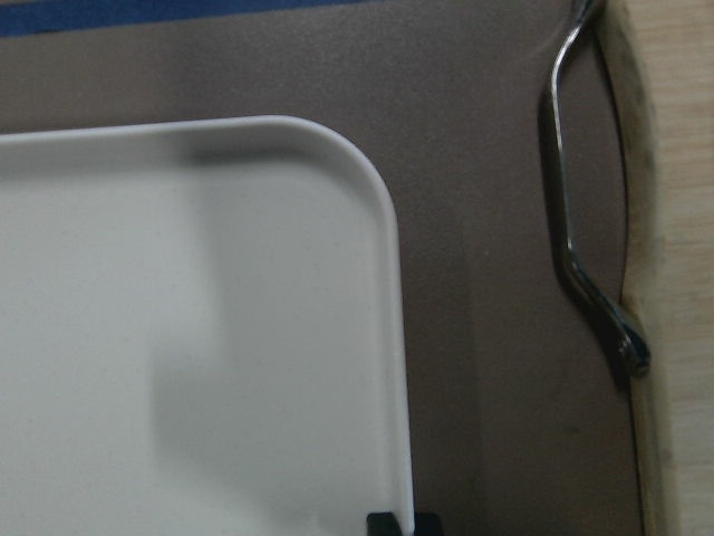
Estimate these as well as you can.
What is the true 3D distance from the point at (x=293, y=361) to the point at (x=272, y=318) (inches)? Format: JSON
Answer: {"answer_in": 0.6}
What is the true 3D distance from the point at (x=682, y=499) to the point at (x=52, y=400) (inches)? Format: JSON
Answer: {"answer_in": 7.1}
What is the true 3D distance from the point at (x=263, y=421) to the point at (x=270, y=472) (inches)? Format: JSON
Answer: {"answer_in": 0.6}
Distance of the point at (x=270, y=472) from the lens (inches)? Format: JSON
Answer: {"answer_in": 6.0}
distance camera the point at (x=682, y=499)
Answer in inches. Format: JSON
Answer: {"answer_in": 5.4}
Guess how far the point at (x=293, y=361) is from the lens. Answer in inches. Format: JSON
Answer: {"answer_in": 6.0}
